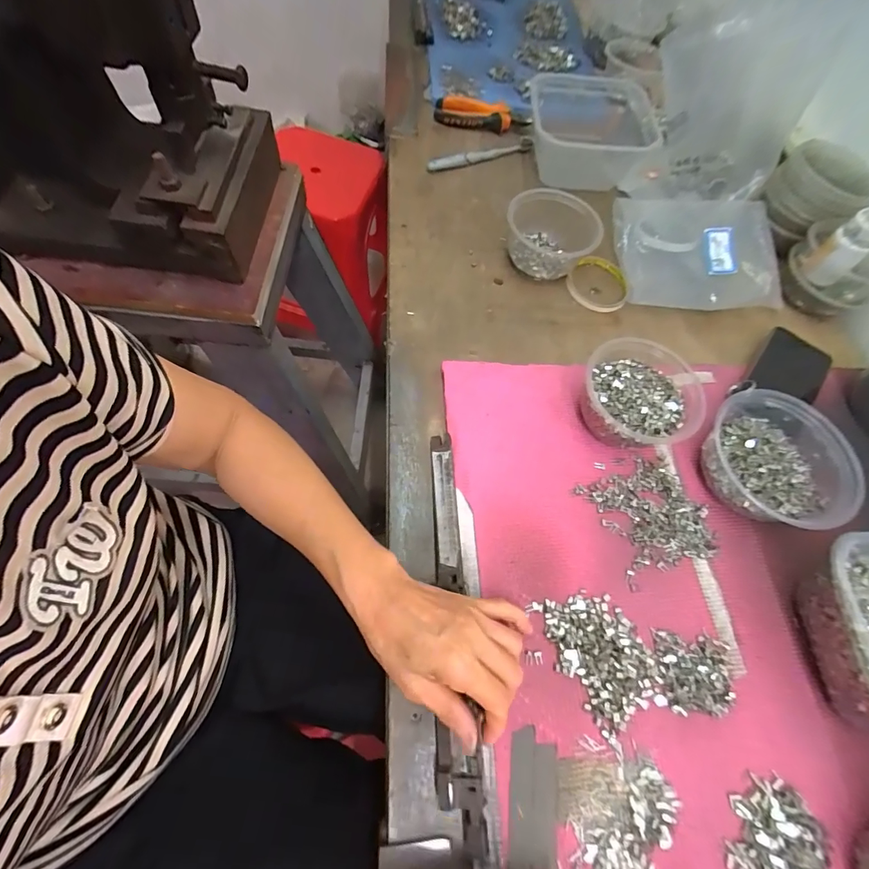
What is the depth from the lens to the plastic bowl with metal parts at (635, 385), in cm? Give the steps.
Opposite edges: (579, 397), (705, 397)
Real size parallel to the image plane ≈ 12.9 cm
Size in the image = 705 - 579 = 126 px
Focal length ≈ 430 px
Distance = focal length × real size / size in the image = 430 × 12.9 / 126 = 44.0 cm
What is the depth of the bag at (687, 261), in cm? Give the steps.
Opposite edges: (615, 252), (776, 257)
Real size parallel to the image plane ≈ 21.8 cm
Size in the image = √((776 - 615)² + (257 - 252)²) = 161 px
Distance = focal length × real size / size in the image = 430 × 21.8 / 161 = 58.2 cm
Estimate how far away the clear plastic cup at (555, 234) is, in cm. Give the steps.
Opposite edges: (506, 235), (603, 235)
Real size parallel to the image plane ≈ 12.2 cm
Size in the image = 603 - 506 = 97 px
Distance = focal length × real size / size in the image = 430 × 12.2 / 97 = 54.1 cm
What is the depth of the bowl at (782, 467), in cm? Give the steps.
Opposite edges: (699, 462), (860, 463)
Real size parallel to the image plane ≈ 15.7 cm
Size in the image = √((860 - 699)² + (463 - 462)²) = 161 px
Distance = focal length × real size / size in the image = 430 × 15.7 / 161 = 41.9 cm
